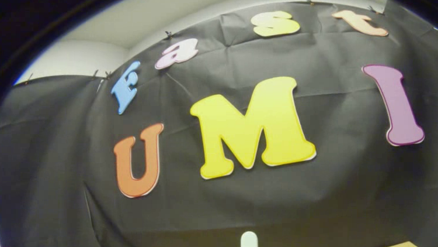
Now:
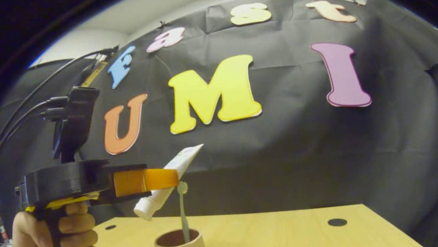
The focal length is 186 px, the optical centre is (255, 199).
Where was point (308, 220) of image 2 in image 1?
out of view
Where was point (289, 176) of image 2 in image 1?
[347, 225]
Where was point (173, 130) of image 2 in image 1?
[205, 174]
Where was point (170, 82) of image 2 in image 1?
[192, 110]
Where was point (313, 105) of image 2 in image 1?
[373, 146]
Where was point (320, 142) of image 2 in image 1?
[379, 187]
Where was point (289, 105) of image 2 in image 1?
[347, 146]
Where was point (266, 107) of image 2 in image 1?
[319, 148]
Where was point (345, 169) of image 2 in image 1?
[399, 212]
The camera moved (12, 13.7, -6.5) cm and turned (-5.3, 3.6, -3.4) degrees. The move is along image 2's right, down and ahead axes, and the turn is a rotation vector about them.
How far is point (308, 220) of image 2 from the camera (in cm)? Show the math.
Match in image 1: out of view, so can't triangulate
Depth ~ 51.0 cm
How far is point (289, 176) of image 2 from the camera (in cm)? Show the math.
Match in image 1: (347, 225)
Lens distortion: too large to triangulate
Depth ~ 57.6 cm
